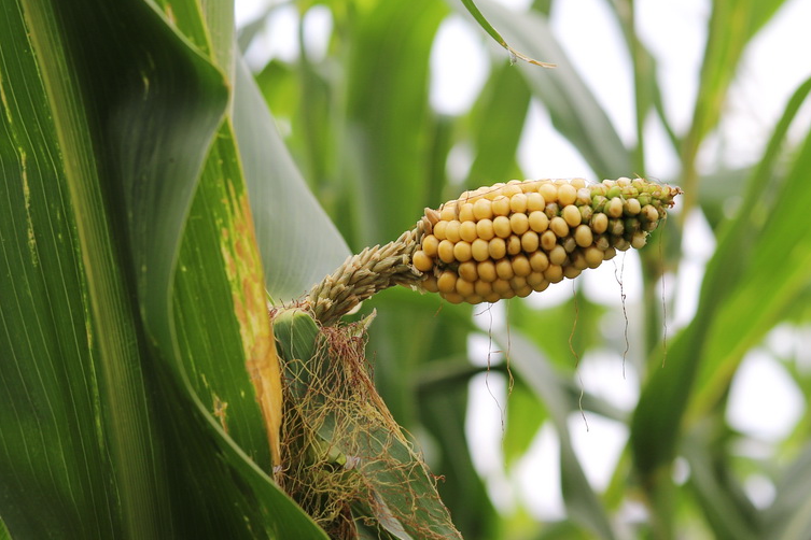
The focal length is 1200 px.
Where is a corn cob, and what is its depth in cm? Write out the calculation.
Location: (501, 243)
Edge pixels: (298, 303), (675, 195)
Apparent size = sqrt((675 - 298)^2 + (303 - 195)^2) = 392 px
True size: about 13.0 cm
Depth = focal length * true size / apparent size = 1200 * 13.0 / 392 = 39.8 cm
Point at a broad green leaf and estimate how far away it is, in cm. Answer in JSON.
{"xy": [792, 231], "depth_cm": 83.2}
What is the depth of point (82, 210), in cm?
39.4
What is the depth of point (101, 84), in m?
0.387
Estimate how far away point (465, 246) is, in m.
0.398
